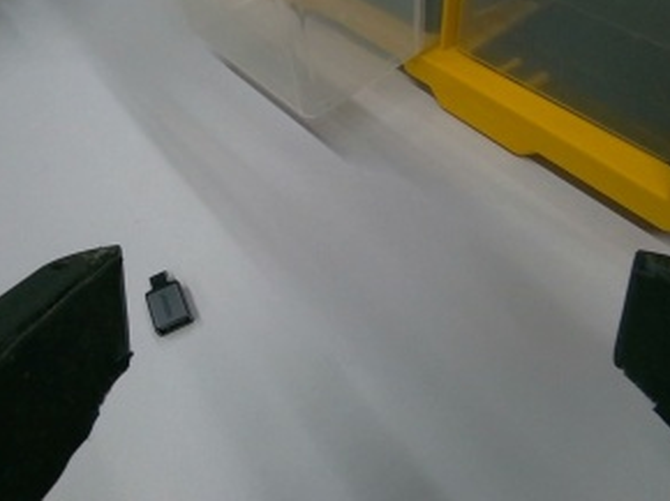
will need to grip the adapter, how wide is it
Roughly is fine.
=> 16 mm
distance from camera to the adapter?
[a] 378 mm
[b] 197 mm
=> [b] 197 mm
